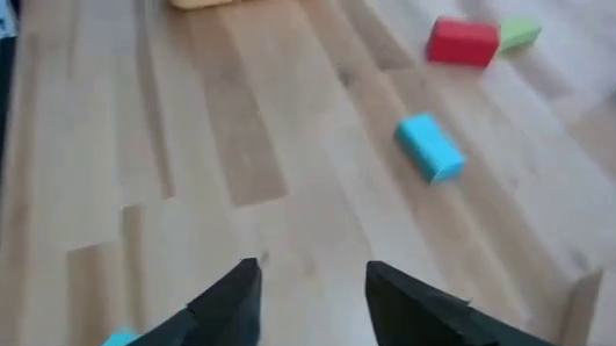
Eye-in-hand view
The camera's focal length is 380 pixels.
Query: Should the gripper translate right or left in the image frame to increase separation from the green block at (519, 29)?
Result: left
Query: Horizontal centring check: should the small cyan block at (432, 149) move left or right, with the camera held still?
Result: left
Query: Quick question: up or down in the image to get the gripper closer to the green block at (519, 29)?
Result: up
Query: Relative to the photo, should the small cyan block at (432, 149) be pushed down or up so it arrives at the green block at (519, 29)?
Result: up
